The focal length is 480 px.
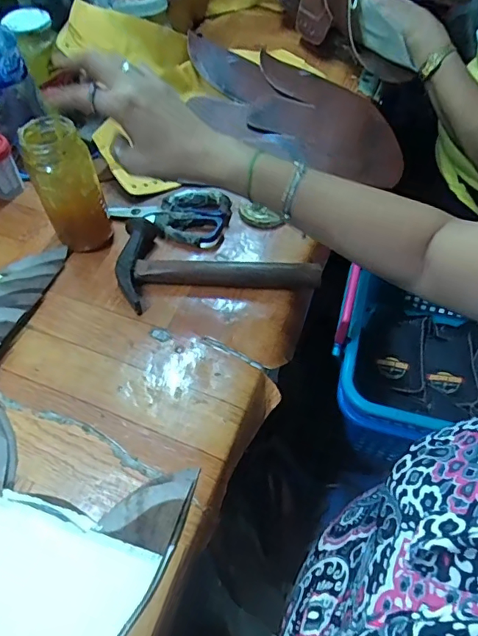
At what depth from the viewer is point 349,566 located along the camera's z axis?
1.141ft

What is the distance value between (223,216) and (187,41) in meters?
0.326

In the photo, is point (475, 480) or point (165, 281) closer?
point (475, 480)

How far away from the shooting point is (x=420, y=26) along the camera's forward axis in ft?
2.330

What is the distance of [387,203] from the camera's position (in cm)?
43.8

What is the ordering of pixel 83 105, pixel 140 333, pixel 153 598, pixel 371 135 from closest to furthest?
1. pixel 153 598
2. pixel 83 105
3. pixel 140 333
4. pixel 371 135

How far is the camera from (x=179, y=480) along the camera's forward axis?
39.1 centimetres

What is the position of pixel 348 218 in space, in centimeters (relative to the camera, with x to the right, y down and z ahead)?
(9.7, -8.8, 42.9)

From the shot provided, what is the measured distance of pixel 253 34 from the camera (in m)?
0.950

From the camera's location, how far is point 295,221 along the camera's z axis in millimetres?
454

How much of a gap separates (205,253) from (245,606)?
38.1 centimetres

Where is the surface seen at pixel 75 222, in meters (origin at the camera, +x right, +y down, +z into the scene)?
(-0.177, -0.104, 0.523)

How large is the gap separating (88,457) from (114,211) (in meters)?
0.309

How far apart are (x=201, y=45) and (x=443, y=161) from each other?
440 millimetres

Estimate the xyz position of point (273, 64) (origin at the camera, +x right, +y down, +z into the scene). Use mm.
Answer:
(55, -396, 755)

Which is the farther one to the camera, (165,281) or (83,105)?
(165,281)

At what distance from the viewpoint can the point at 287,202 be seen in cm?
43.5

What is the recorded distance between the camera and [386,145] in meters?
0.672

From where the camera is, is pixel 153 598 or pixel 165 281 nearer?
pixel 153 598

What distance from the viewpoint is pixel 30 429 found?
42.6 centimetres

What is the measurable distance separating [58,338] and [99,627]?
261mm

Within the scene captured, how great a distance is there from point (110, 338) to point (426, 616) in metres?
0.362

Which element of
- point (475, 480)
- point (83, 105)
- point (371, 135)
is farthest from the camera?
point (371, 135)
